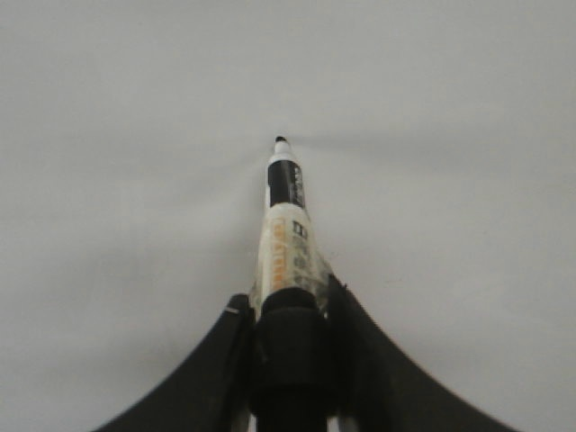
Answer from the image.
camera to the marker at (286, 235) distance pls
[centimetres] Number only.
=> 13.1
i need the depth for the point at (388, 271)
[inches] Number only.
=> 9.3
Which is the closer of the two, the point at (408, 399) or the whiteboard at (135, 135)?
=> point at (408, 399)
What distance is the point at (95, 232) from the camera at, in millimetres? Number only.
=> 223
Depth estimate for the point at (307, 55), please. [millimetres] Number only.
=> 190
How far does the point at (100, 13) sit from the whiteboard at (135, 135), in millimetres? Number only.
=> 50
